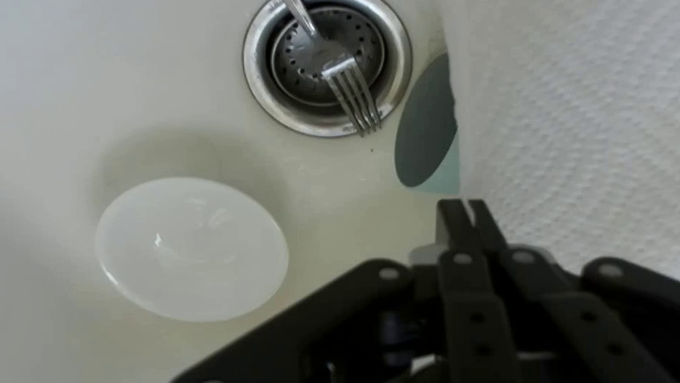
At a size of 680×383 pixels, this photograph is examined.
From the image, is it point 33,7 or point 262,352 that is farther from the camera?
point 33,7

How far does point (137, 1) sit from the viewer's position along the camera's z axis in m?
0.32

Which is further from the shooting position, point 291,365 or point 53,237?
point 53,237

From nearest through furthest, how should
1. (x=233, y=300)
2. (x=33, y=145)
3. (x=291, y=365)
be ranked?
(x=291, y=365)
(x=33, y=145)
(x=233, y=300)

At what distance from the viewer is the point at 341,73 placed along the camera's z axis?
364mm

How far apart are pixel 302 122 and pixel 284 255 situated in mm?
103

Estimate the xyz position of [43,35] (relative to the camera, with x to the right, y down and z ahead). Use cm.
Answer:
(-18.1, -9.6, 33.1)

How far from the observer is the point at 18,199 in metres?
0.39

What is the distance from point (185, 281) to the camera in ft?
1.40

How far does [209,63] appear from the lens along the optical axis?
13.85 inches

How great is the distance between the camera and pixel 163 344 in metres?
0.47

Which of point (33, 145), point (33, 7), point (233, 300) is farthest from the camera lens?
point (233, 300)

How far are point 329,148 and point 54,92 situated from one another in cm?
18.5

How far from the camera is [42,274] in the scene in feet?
1.36

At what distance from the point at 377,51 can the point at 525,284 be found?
0.27m

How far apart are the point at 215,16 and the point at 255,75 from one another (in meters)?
0.05

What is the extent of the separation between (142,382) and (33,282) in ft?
0.40

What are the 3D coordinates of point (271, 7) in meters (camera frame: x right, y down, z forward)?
(-0.043, -0.115, 0.331)

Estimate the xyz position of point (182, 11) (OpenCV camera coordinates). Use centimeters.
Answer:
(-9.7, -11.1, 32.9)

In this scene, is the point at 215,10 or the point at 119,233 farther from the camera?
the point at 119,233

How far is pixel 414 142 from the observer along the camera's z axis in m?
0.34

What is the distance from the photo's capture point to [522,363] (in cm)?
9.1

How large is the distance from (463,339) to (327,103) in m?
0.30
